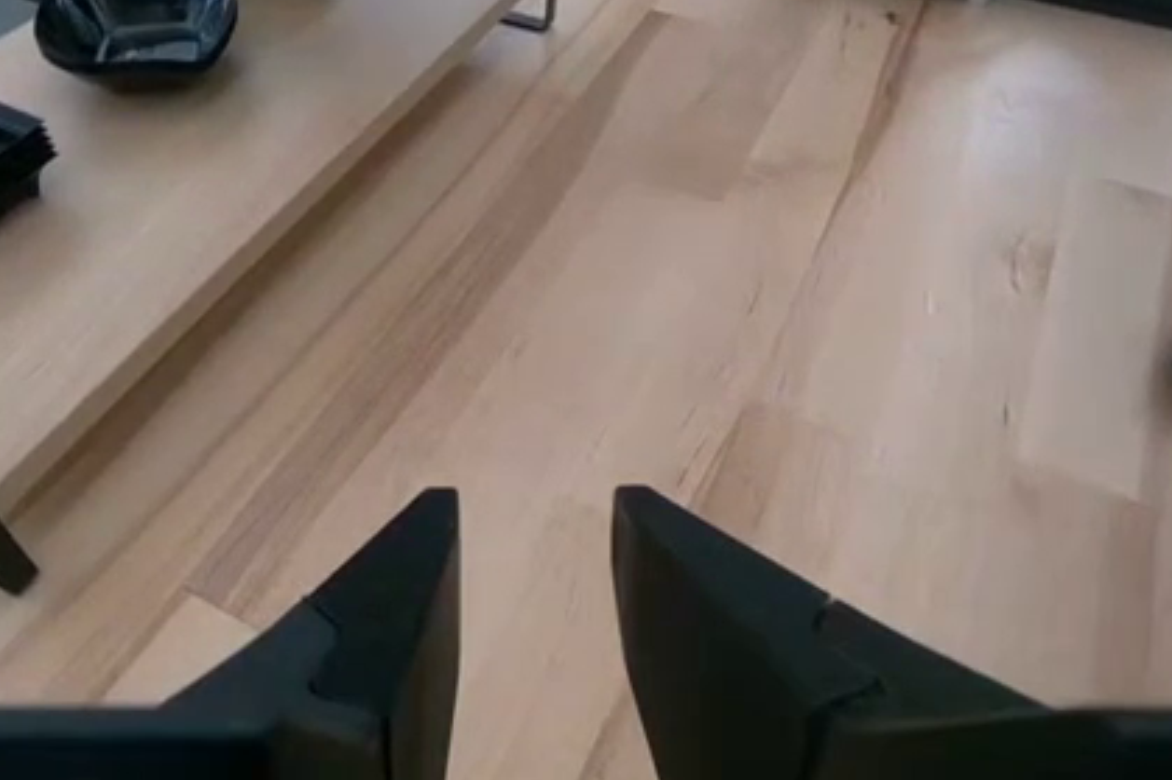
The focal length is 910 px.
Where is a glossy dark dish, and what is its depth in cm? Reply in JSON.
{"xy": [132, 15], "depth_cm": 39.2}
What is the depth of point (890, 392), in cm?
34.8
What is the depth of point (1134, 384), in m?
0.349
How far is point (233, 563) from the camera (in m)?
0.306
